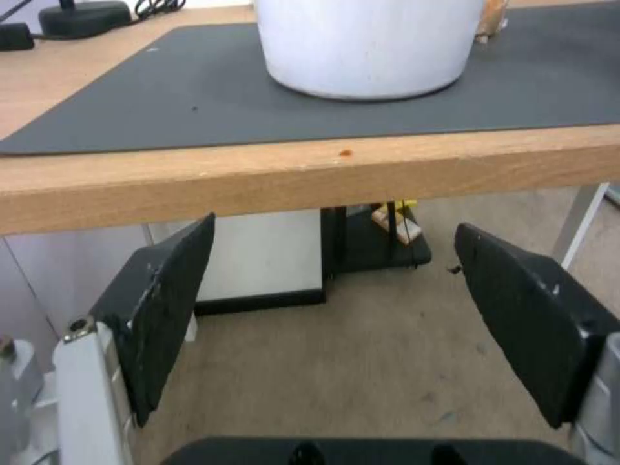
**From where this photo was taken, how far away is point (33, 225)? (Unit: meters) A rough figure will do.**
It's about 0.19 m away.

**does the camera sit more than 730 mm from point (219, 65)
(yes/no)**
no

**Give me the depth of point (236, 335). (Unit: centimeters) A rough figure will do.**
108 cm or so.

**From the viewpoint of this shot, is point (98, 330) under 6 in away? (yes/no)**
yes

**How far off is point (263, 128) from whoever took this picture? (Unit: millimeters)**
Point (263, 128) sits about 223 mm away.

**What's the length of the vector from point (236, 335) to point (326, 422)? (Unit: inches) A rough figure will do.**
It comes to 15 in.

